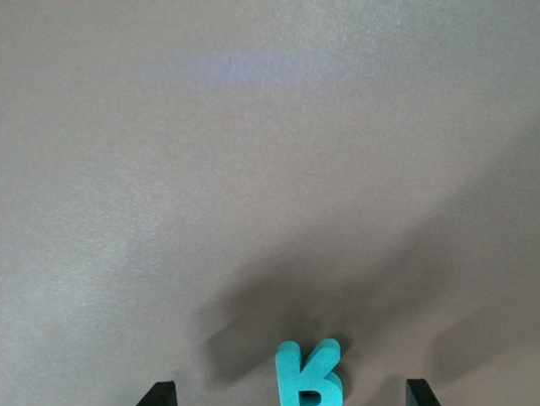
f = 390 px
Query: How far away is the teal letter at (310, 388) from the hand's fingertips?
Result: About 1.5 centimeters
